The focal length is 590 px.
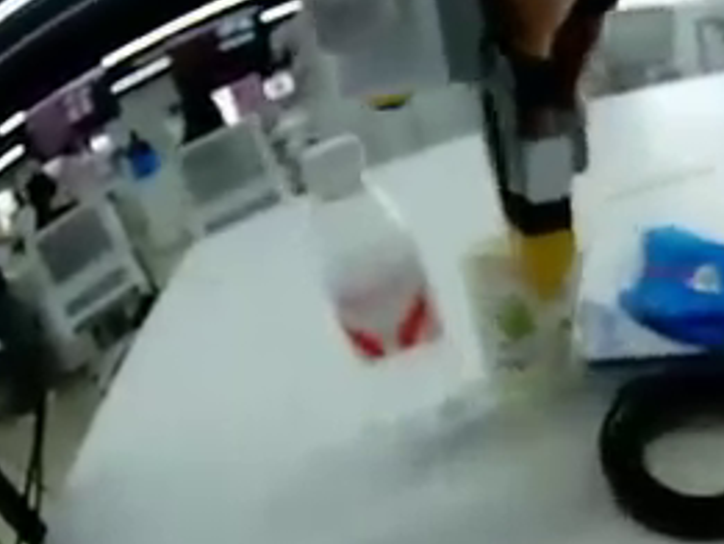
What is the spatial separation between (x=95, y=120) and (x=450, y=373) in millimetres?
3568

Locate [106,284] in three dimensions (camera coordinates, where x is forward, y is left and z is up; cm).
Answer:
(286.4, 133.5, -1.0)

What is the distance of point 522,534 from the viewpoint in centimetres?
24.5

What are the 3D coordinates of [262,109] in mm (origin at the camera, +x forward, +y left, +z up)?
(3450, 631, 982)

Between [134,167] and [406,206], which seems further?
[134,167]

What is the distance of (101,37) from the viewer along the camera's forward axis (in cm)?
503.0

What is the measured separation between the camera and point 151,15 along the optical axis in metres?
5.12

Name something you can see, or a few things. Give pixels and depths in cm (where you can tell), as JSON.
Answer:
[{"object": "pale paper cup", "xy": [520, 312], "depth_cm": 31.0}, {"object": "black cable coil", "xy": [711, 451]}, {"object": "clear plastic bottle", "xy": [367, 270]}]

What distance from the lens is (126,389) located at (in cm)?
62.3

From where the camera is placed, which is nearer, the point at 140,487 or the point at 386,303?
the point at 386,303

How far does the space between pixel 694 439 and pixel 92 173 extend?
3.79 m

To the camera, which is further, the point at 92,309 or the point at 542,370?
the point at 92,309

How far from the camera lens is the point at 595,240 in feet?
1.67

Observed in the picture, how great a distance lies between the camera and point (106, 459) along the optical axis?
490 mm

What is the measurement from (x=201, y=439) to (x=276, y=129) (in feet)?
10.47

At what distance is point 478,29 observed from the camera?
0.24m

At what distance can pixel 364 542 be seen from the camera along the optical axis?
28.1 cm

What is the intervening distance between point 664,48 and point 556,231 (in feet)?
10.42
